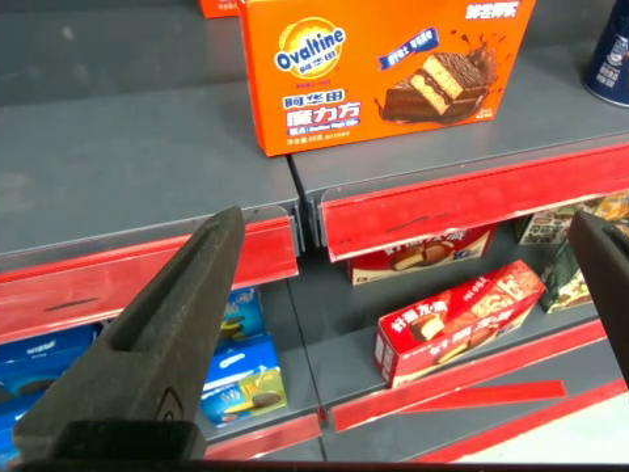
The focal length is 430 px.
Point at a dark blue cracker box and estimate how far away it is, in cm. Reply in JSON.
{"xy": [243, 387], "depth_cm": 48.2}
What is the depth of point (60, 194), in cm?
24.9
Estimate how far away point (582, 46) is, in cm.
40.4
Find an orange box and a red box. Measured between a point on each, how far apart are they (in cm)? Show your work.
Orange box: at (371, 70), depth ≈ 25.2 cm
Red box: at (447, 325), depth ≈ 53.6 cm
Difference across the image ≈ 23.0 cm
Depth difference = 53.6 − 25.2 = 28.4 cm
Straight-line distance = √(difference across the image² + depth difference²) = √(23.0² + 28.4²) = 36.5 cm
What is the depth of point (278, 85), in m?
0.239
